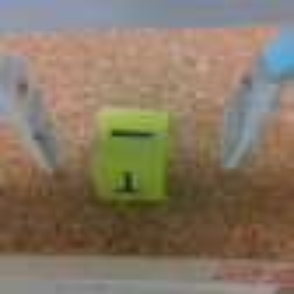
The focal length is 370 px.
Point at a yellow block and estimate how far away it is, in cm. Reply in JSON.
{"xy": [127, 159], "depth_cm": 15.1}
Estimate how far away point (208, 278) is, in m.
0.19
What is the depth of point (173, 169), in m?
0.19
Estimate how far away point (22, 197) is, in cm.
18.2
